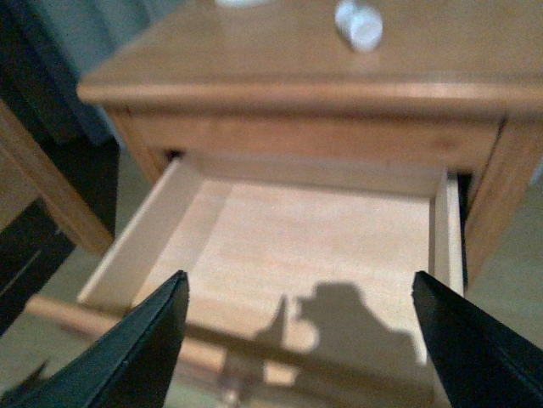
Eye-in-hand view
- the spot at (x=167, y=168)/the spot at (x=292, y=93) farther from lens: The spot at (x=167, y=168).
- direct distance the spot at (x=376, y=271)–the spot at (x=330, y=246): 6.1 centimeters.
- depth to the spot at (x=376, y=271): 38.3 centimeters.
